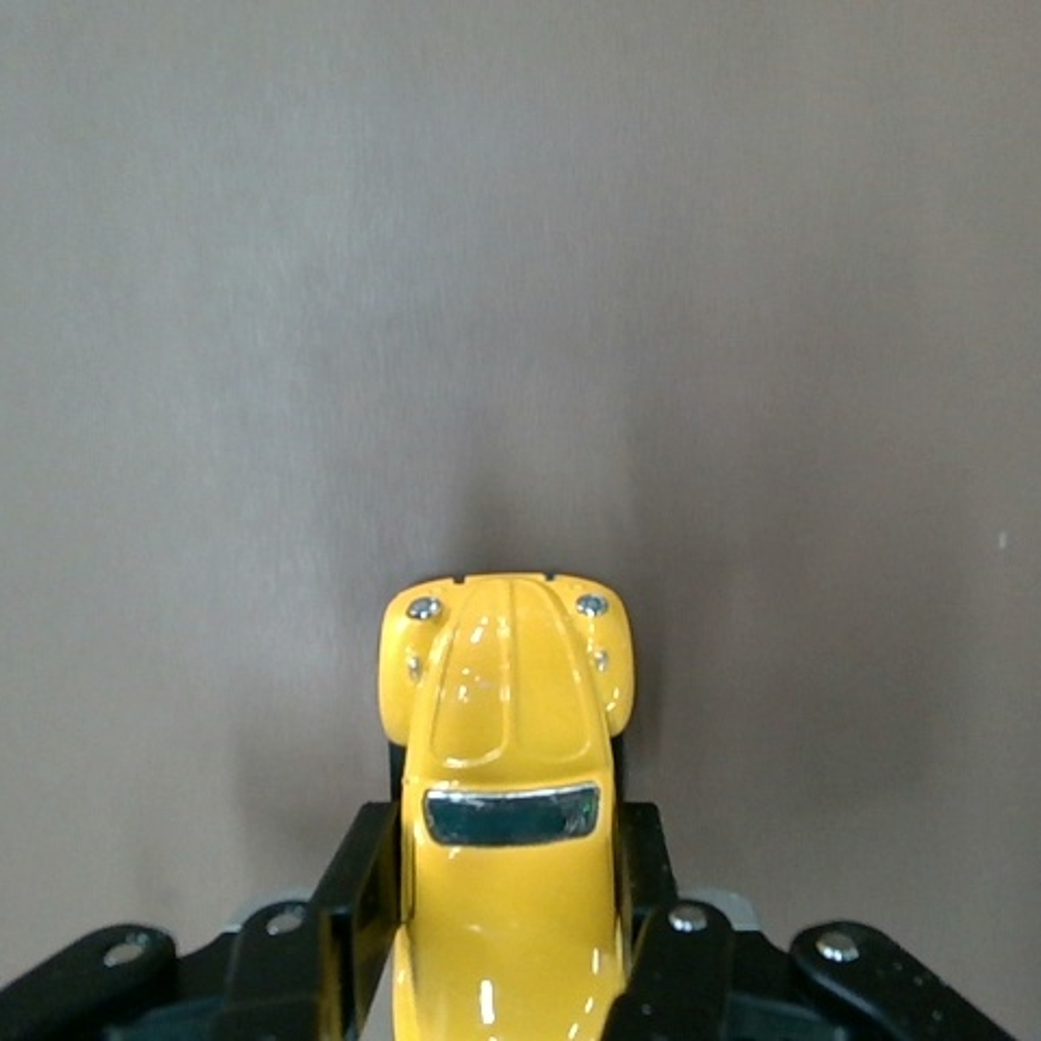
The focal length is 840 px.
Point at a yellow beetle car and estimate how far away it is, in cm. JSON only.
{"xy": [506, 671], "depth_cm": 14.1}
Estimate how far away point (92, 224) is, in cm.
14.9
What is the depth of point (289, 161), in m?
0.150
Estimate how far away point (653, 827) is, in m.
0.147
